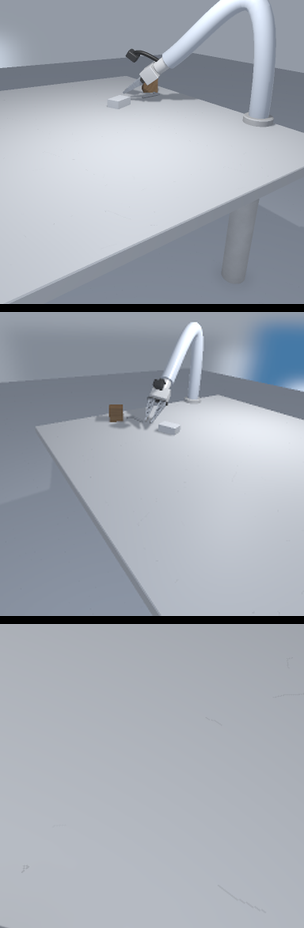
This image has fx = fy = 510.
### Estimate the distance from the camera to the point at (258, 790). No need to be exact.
around 18 centimeters

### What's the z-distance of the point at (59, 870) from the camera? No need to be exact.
around 17 centimeters

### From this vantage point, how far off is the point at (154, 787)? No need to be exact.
around 18 centimeters

